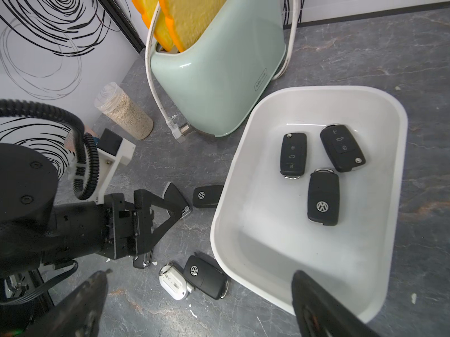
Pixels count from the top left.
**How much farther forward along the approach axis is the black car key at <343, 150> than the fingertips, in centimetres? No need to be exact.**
Approximately 17 cm.

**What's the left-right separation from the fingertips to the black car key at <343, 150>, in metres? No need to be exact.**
Roughly 0.19 m right for the black car key at <343, 150>.

